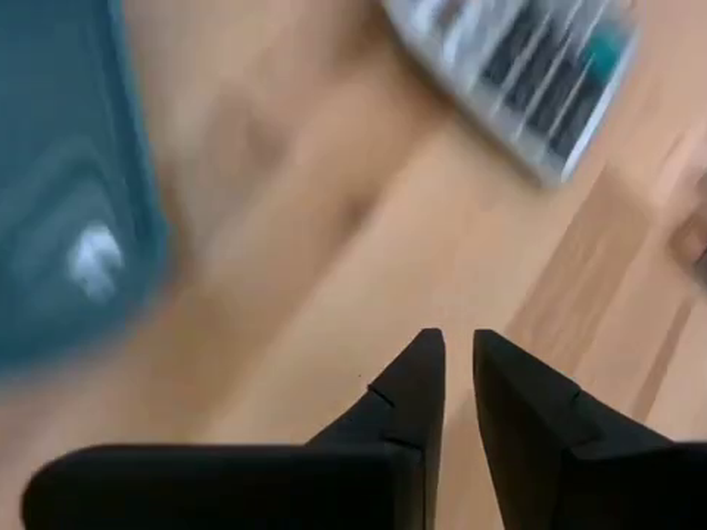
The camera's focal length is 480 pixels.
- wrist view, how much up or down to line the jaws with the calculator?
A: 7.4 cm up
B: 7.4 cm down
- A
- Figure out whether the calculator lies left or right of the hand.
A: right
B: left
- A
